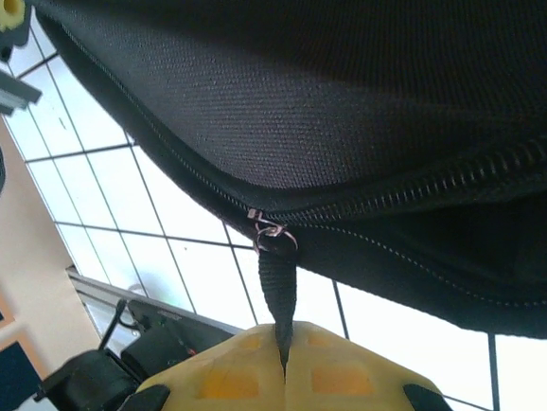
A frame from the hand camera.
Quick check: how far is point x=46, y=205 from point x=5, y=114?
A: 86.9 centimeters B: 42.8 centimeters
B
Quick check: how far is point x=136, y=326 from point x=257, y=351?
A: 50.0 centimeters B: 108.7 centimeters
A
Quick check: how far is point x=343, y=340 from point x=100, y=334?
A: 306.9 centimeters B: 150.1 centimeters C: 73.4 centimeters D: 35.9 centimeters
C
